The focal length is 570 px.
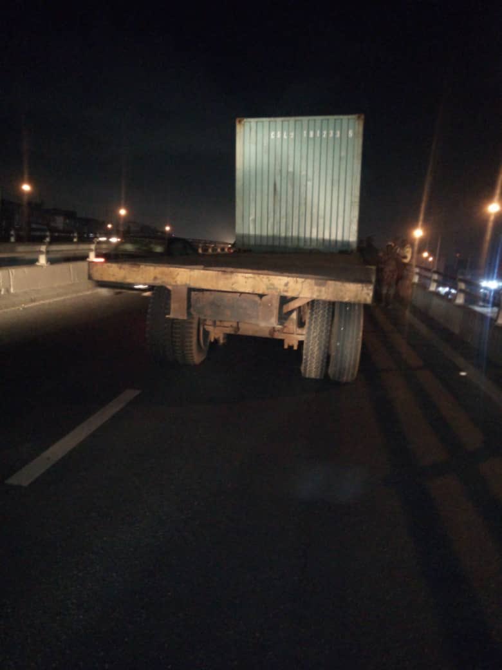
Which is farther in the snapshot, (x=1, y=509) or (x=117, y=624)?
(x=1, y=509)

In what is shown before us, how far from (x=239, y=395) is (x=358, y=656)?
4.04m

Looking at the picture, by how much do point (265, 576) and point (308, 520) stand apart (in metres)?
0.67

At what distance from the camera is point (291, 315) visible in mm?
6820

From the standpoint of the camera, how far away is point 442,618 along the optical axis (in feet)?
8.69

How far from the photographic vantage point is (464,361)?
905 centimetres

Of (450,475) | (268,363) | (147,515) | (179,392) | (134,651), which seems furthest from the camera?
(268,363)

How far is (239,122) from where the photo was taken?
1115 cm

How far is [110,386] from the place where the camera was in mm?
6453

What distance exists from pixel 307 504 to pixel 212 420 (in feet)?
6.08

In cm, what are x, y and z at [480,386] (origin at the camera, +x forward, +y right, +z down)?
(742, 296, 66)

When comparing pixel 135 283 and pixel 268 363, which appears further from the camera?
pixel 268 363

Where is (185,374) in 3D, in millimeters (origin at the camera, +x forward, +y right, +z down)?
(7117, -809, 490)

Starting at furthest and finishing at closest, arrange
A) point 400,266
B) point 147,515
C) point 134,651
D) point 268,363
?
point 400,266 → point 268,363 → point 147,515 → point 134,651

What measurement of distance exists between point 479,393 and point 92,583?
18.3ft

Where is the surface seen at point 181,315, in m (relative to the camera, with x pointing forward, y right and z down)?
(6.58, -0.80, -0.22)

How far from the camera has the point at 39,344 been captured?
341 inches

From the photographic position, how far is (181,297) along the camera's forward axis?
21.4 feet

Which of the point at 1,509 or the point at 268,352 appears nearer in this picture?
the point at 1,509

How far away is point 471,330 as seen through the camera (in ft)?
36.0

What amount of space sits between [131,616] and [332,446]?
2.62 meters

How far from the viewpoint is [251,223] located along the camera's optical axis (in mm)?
11359

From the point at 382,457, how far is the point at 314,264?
131 inches
